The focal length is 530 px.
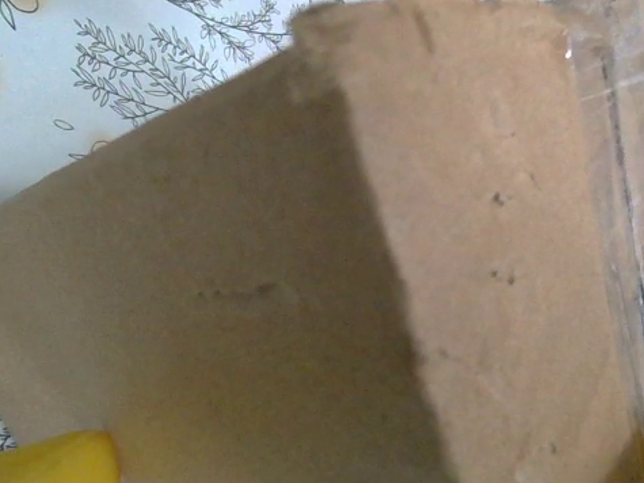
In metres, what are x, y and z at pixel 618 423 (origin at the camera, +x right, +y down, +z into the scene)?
(0.048, 0.029, 0.080)

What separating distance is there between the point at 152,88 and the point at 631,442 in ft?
0.64

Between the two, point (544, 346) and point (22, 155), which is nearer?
point (544, 346)

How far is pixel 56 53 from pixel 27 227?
117 mm

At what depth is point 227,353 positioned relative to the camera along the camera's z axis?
71 millimetres

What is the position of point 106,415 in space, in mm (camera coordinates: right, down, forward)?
(-41, 33, 102)

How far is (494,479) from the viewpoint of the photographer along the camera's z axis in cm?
5.9

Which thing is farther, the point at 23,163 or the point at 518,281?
the point at 23,163

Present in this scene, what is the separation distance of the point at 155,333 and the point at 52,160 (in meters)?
0.13

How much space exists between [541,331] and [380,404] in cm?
2.5

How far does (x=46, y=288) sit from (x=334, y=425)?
62 millimetres

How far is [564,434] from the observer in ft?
0.23

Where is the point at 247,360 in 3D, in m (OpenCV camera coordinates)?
(-0.010, 0.015, 0.069)

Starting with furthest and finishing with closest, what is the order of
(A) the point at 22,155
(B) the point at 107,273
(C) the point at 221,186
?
(A) the point at 22,155
(B) the point at 107,273
(C) the point at 221,186

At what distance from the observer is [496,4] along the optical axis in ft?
0.21

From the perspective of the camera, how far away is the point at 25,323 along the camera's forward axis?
111mm

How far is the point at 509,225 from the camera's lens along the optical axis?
6.4 centimetres

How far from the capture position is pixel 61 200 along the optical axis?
83mm

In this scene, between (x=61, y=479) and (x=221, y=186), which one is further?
(x=61, y=479)

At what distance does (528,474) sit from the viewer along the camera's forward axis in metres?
0.06

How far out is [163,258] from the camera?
0.07 metres

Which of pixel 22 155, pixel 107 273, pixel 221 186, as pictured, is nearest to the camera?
pixel 221 186
